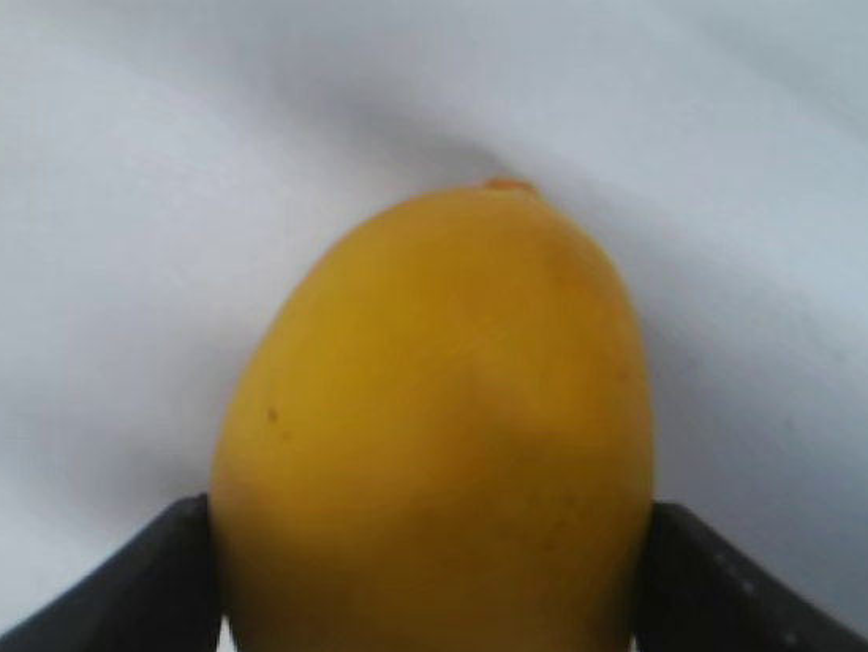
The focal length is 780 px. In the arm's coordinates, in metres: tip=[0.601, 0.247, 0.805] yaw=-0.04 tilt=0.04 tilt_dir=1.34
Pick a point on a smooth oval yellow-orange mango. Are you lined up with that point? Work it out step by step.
Smooth oval yellow-orange mango: pixel (441, 473)
Going straight down, the gripper lands at: (424, 555)
Error right in the image ≈ 0.001 m
Error up in the image ≈ 0.026 m
Image right, in the arm's axes = (cos(yaw), sin(yaw)) = (cos(-0.04), sin(-0.04)) = (0.999, -0.040)
Image up, in the arm's axes = (-sin(yaw), cos(yaw)) = (0.040, 0.999)
Move = error right × image right + error up × image up = 0.001 × (0.999, -0.040) + 0.026 × (0.040, 0.999) = (0.002, 0.026) m
Goal = tip + move = (0.601, 0.247) + (0.002, 0.026) = (0.603, 0.273) m
Distance to move = √(0.002² + 0.026²) = 0.026 m
Lined up (within 0.02 m)? 0.026 ≥ 0.02, so no
